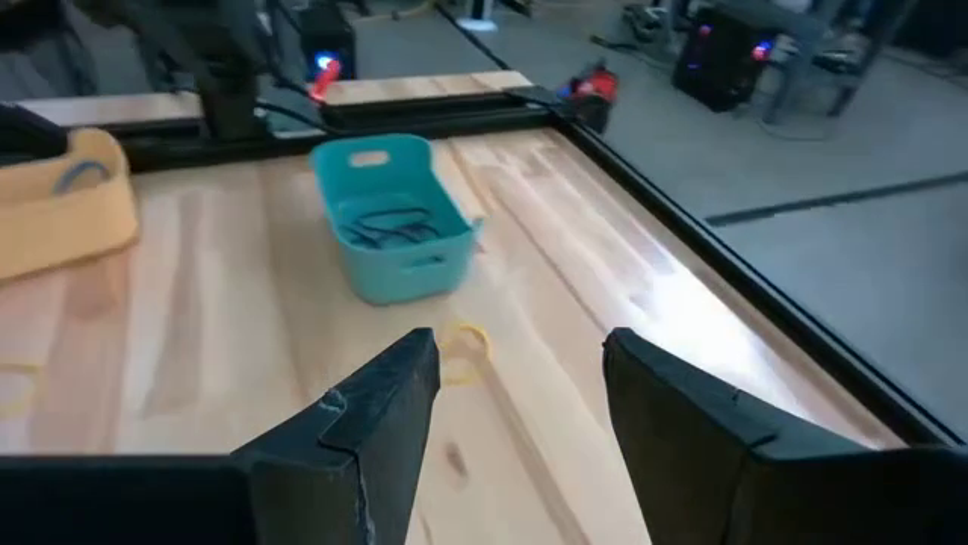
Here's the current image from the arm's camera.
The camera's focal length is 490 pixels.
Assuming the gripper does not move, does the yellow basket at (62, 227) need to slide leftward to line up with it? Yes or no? no
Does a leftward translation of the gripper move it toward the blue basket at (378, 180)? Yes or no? yes
